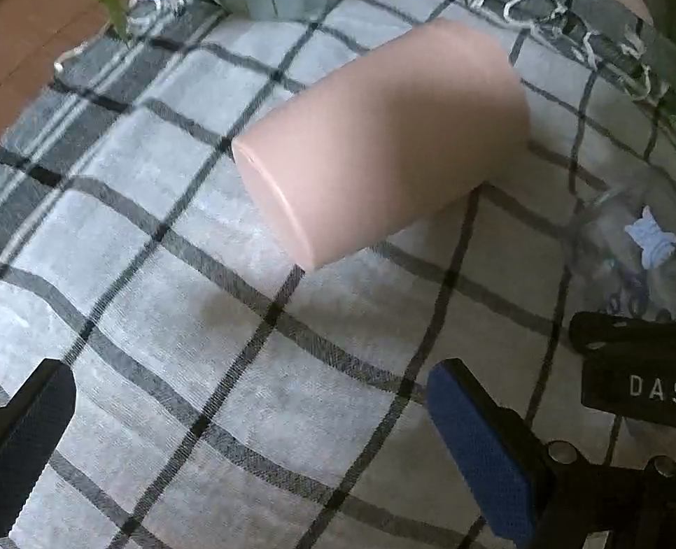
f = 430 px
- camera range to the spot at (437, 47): 14.4 cm
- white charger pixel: not in view
